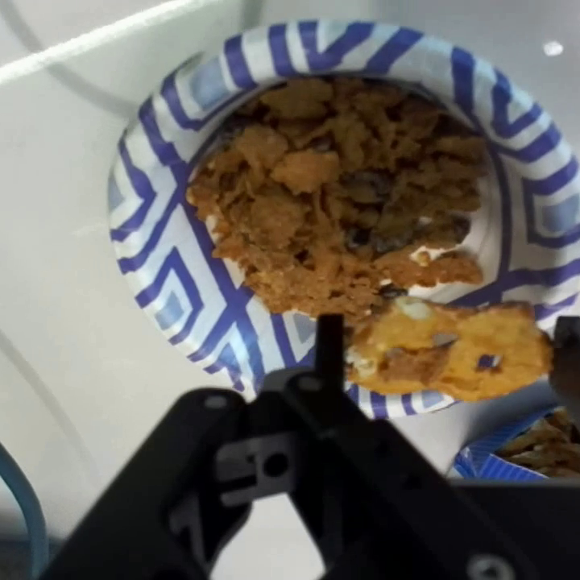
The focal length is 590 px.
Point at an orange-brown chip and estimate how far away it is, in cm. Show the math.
Position in the image: (496, 347)
Endpoints: (445, 396), (451, 307)
Apparent span = sqrt((451 - 445)^2 + (396 - 307)^2) = 89 px
Real span ≈ 2.5 cm
Depth = focal length * real span / apparent span = 590 * 2.5 / 89 = 16.6 cm
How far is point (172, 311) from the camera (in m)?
0.199
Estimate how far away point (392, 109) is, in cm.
17.4
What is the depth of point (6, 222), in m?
0.246
